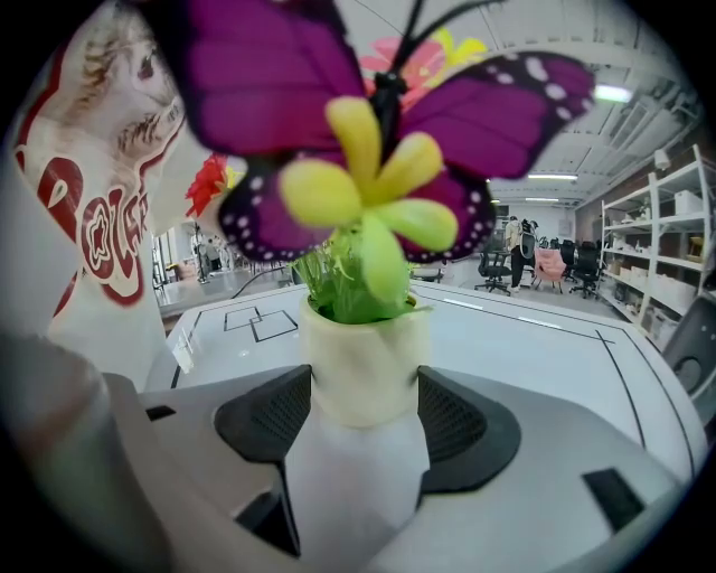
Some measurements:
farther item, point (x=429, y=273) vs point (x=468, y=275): point (x=468, y=275)
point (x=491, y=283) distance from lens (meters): 2.7
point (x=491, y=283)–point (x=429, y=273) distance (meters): 1.4
